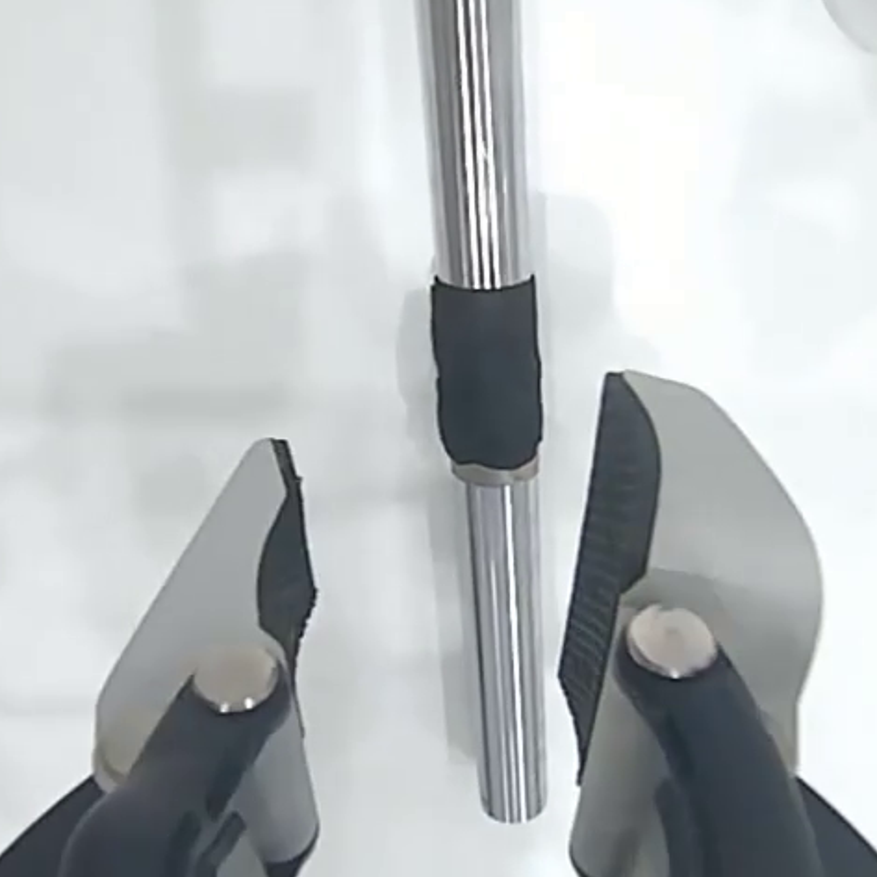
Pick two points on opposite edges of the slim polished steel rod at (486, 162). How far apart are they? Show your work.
Physical span ~ 1.7 cm
Opposite edges: (428, 165), (526, 160)
Span in the image = sqrt((526 - 428)**2 + (165 - 160)**2) = 98 px
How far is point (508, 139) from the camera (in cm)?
15.1
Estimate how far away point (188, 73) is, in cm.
15.1
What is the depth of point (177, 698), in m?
0.081
